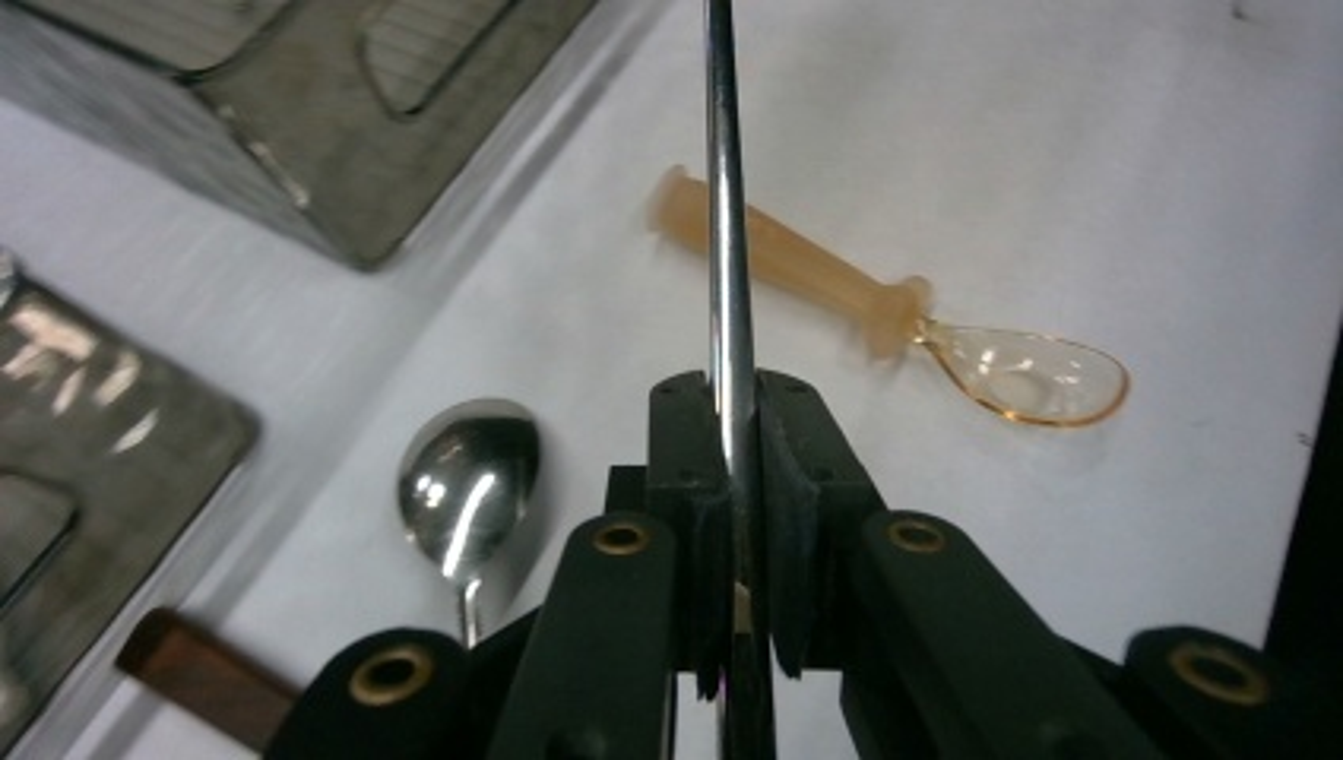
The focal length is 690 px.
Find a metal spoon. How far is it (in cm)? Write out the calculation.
Pixel: (470, 482)
Endpoints: (399, 488), (511, 532)
Apparent size = sqrt((511 - 399)^2 + (532 - 488)^2) = 120 px
True size: about 3.0 cm
Depth = focal length * true size / apparent size = 690 * 3.0 / 120 = 17.2 cm
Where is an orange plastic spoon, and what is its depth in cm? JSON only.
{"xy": [888, 299], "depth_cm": 18.1}
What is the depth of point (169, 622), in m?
0.165
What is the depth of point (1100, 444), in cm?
16.9
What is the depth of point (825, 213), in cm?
20.5
